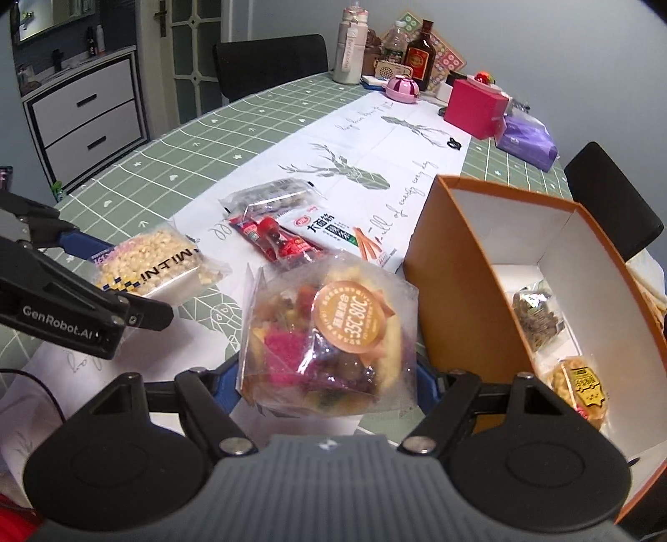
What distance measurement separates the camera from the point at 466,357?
198 mm

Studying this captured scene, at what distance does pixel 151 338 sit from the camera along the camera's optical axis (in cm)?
23.6

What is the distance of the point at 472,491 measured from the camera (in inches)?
1.63

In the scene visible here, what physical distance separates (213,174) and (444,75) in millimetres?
830

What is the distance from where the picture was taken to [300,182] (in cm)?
38.2

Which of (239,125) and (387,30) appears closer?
(239,125)

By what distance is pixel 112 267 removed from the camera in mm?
173

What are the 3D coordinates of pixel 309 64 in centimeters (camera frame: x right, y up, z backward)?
(-6.0, 66.7, -78.8)

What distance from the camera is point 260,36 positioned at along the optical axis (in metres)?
0.948

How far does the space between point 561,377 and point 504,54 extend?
3.050 ft

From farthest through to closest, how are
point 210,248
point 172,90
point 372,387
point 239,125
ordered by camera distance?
point 172,90, point 239,125, point 210,248, point 372,387

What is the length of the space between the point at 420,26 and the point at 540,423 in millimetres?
1070

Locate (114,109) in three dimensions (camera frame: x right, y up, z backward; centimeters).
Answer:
(-127.1, 102.0, -131.0)

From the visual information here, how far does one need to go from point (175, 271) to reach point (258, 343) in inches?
4.01

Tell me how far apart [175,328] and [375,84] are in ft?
2.624

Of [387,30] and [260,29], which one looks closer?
[387,30]

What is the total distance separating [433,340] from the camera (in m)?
0.248

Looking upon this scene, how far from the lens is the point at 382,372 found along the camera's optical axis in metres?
0.103

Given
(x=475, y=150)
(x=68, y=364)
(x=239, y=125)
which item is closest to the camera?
(x=68, y=364)

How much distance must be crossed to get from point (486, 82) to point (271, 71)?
1.841 ft

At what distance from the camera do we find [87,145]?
50.17 inches

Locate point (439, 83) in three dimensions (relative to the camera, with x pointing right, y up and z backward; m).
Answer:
(0.355, 0.643, -0.819)
